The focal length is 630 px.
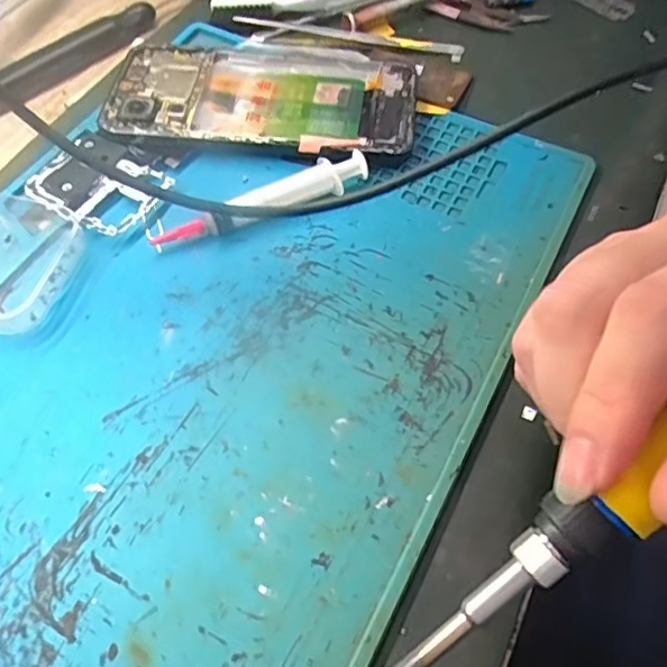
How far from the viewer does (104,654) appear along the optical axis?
0.200 metres

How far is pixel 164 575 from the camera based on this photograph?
0.213 metres

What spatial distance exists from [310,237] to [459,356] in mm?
90

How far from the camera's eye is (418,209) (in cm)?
30.1

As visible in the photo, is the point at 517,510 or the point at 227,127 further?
the point at 227,127

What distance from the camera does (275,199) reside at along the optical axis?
0.289m

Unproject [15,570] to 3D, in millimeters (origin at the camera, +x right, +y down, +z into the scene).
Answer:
(-109, 81, 214)

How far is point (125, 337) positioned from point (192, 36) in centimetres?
21.6

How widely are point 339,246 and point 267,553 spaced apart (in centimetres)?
13.8

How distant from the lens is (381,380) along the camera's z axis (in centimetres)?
25.1

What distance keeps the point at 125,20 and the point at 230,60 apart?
0.256 feet

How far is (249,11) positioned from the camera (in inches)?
14.86

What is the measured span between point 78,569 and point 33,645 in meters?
0.025

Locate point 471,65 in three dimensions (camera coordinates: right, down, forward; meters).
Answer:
(0.081, -0.157, 0.368)

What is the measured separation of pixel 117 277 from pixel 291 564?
0.483 ft

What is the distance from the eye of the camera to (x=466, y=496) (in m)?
0.228

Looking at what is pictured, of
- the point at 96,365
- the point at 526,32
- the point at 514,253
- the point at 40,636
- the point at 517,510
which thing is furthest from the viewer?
the point at 526,32

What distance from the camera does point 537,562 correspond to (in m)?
0.153

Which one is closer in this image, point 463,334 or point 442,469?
point 442,469

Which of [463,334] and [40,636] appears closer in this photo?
[40,636]

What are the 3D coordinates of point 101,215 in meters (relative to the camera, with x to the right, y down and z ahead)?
(-0.109, -0.055, 0.293)

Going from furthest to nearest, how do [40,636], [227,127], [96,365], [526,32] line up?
[526,32] → [227,127] → [96,365] → [40,636]

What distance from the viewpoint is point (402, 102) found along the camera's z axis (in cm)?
32.7
